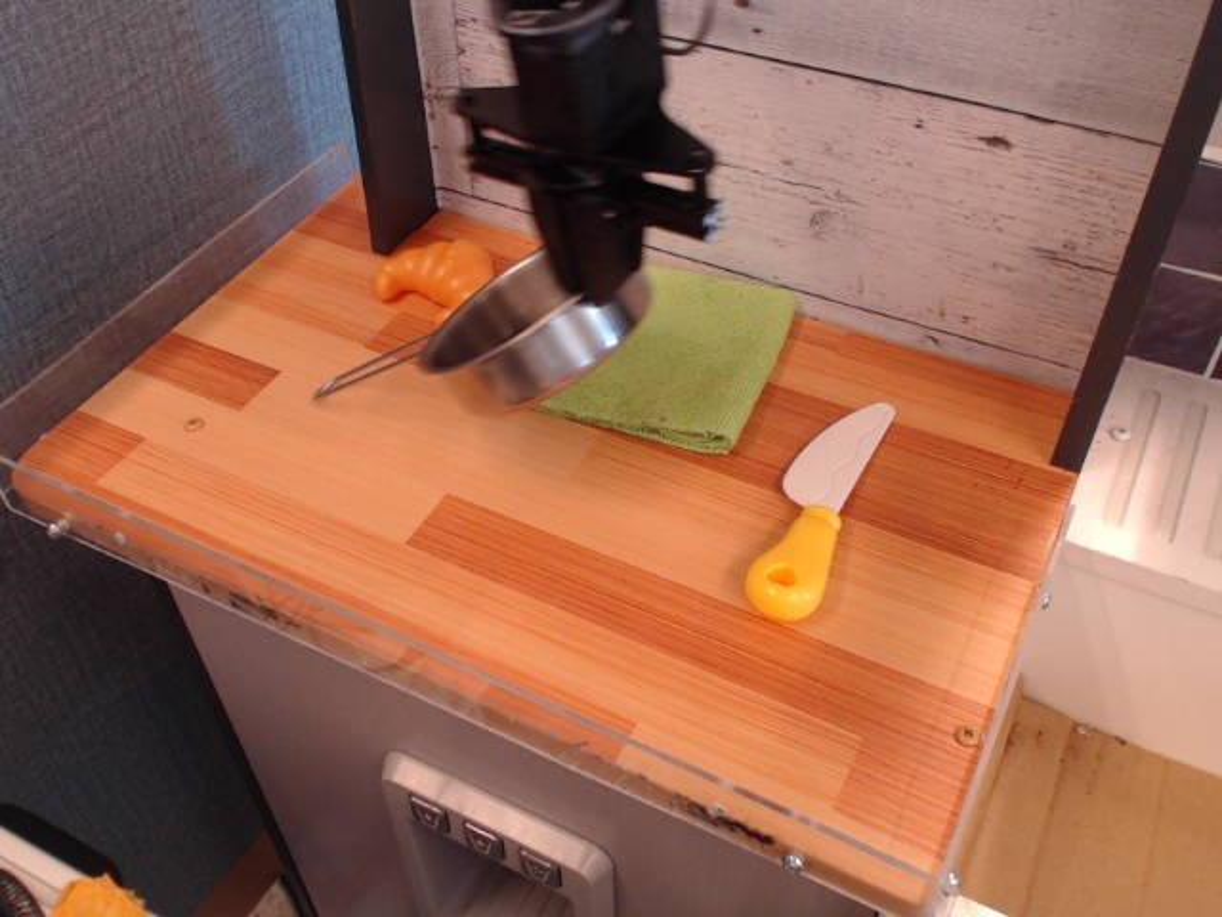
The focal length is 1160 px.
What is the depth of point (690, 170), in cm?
35.8
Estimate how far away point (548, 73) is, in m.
0.355
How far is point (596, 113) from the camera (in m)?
0.363
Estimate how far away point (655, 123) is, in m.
0.376
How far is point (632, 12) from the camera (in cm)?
36.0
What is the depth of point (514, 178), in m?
0.412
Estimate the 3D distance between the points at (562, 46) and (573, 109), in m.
0.022
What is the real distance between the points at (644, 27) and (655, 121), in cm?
2.9
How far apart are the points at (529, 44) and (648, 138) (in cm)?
5.1
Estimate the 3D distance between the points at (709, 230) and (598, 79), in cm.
5.9
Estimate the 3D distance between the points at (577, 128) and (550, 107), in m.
0.011
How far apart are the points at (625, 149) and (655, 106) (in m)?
0.025
